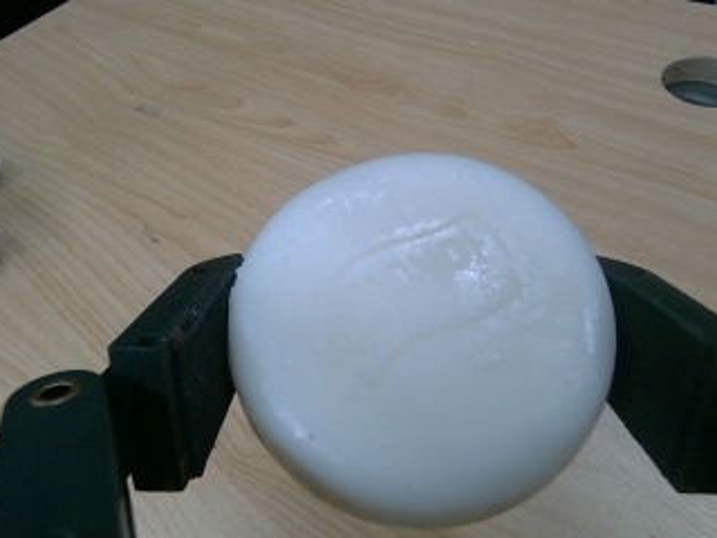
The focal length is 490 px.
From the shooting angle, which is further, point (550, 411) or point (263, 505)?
point (263, 505)

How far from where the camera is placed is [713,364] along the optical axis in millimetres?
66

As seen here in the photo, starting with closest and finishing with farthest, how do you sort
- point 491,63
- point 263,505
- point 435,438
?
point 435,438
point 263,505
point 491,63

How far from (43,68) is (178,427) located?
468 millimetres

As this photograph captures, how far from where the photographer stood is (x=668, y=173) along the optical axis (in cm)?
25.0

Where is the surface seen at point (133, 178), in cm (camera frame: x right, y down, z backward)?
(-14.5, -5.9, -31.6)

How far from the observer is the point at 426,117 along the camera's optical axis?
1.002 feet

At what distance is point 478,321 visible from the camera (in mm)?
77

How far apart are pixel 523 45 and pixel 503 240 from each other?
306 mm

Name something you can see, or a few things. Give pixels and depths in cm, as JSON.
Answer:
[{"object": "round white soap bar", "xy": [420, 337], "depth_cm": 7.6}]

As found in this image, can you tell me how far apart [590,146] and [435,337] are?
9.46 inches

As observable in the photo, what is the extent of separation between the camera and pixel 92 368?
236 millimetres

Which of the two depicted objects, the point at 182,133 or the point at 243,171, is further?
the point at 182,133

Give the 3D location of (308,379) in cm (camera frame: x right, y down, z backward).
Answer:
(-0.8, 1.7, -7.7)

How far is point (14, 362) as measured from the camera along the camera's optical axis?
0.809 ft

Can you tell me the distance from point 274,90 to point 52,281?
189 mm

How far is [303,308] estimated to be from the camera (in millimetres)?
80

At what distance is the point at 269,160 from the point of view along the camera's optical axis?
1.002ft
